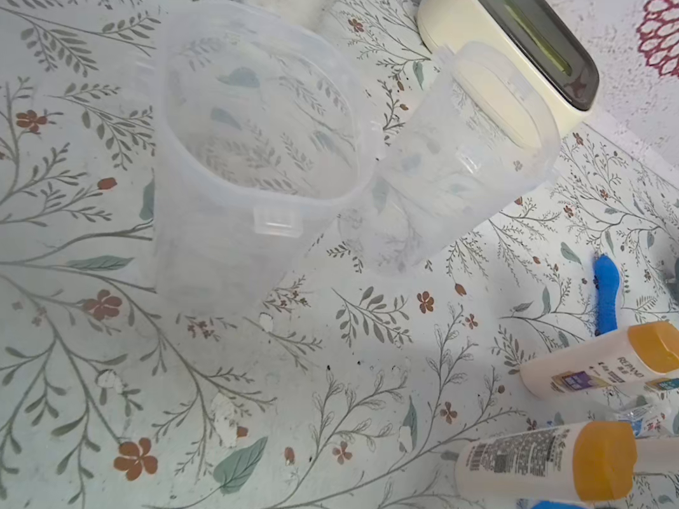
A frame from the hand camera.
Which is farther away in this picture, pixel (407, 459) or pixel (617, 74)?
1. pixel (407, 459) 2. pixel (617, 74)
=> 2. pixel (617, 74)
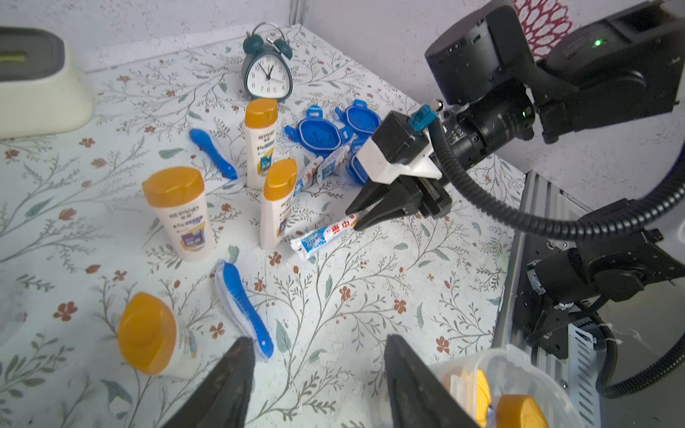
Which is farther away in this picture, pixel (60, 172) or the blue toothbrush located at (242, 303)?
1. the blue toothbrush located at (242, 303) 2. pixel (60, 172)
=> 2. pixel (60, 172)
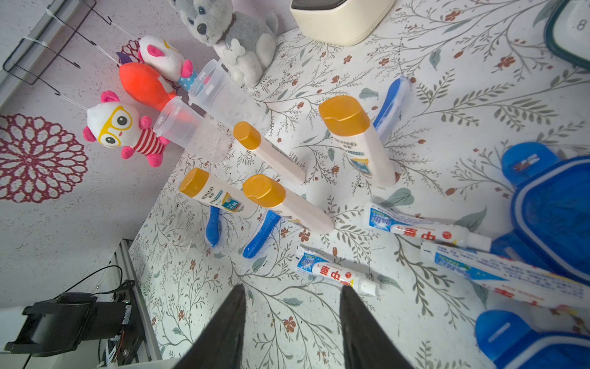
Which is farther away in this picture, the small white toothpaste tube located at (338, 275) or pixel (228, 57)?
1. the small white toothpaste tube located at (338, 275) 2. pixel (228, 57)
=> 2. pixel (228, 57)
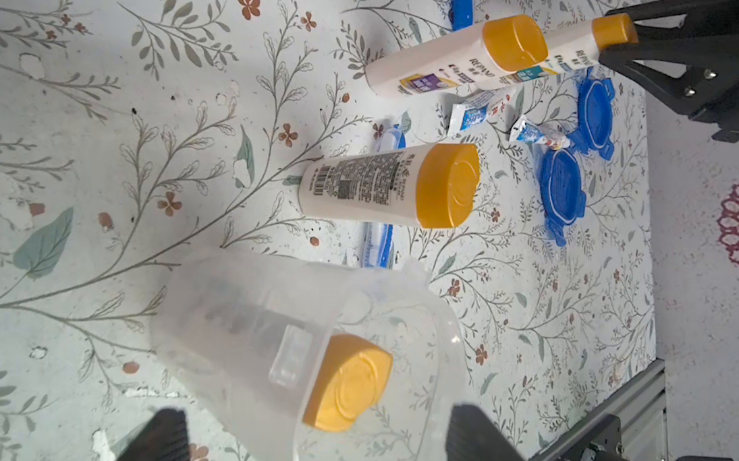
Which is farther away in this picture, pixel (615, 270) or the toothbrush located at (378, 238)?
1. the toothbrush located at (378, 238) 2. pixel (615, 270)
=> 2. pixel (615, 270)
